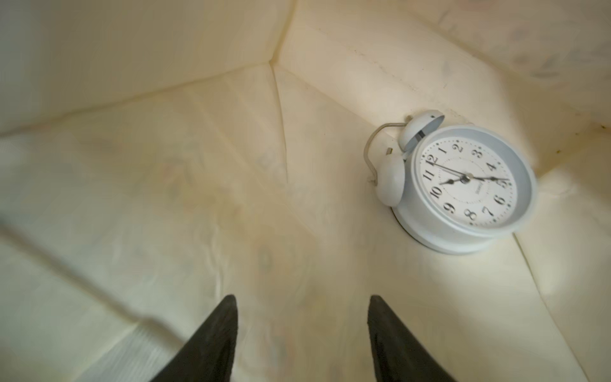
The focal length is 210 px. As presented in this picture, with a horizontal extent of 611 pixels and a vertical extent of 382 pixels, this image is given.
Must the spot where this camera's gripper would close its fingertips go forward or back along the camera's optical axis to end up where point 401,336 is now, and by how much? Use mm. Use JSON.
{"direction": "back", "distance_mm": 25}

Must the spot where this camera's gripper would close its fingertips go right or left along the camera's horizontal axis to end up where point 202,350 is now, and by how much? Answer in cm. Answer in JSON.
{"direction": "left", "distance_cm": 3.1}

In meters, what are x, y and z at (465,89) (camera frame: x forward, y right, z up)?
(0.231, 0.176, 0.099)

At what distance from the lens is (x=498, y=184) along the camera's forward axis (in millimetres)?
197

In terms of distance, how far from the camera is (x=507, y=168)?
202mm

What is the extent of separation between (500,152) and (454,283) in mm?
128

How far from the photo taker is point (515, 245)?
0.237m

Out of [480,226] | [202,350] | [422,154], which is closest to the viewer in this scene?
[202,350]

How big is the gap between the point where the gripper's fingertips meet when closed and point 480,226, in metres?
0.177

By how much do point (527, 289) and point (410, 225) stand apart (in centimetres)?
14.0

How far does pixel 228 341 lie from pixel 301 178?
0.166m

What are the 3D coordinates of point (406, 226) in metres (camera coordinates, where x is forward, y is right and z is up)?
(0.220, 0.107, -0.037)

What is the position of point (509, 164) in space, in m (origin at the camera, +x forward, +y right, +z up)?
(0.202, 0.196, 0.021)

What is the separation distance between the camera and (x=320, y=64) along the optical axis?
0.935 ft

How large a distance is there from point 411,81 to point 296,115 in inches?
5.51

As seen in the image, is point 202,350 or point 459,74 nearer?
point 202,350

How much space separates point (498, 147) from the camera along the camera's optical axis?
0.680 ft

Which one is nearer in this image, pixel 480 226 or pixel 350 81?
pixel 480 226

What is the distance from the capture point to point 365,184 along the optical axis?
242mm

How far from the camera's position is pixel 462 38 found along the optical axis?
8.10 inches

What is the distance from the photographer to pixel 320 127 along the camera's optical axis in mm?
260

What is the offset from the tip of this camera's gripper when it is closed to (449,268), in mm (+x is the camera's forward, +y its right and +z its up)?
(125, 151, -27)

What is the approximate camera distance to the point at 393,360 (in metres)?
0.071

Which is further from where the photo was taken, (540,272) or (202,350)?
(540,272)

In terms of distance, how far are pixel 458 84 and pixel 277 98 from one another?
0.204 meters

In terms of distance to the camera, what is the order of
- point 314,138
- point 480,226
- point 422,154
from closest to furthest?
point 480,226 < point 422,154 < point 314,138
